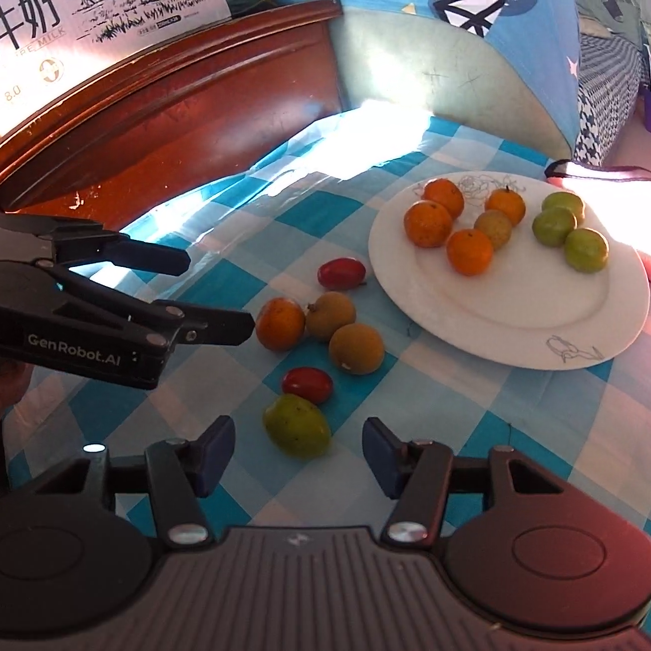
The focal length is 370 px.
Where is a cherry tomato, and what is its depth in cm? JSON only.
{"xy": [308, 383], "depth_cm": 18.8}
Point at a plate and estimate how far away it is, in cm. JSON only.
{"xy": [531, 313], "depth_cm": 18.6}
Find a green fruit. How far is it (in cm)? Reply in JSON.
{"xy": [295, 423], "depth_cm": 15.3}
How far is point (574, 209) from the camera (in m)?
0.202
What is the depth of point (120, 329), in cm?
11.6
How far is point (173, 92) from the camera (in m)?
0.298
